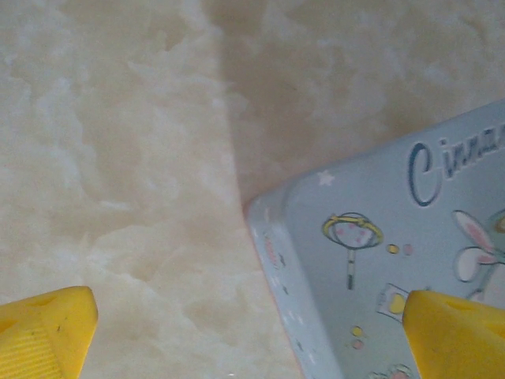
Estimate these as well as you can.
How far is the tin at (x=379, y=260) in front of your fingers, counting only the gripper's forward direction (centimeters)? Number only. Answer: 1.7
how far is the tin at (x=379, y=260) off the gripper centerline, left or right (centimeters)? Number only. Use signs: + is right. Answer: 4.5
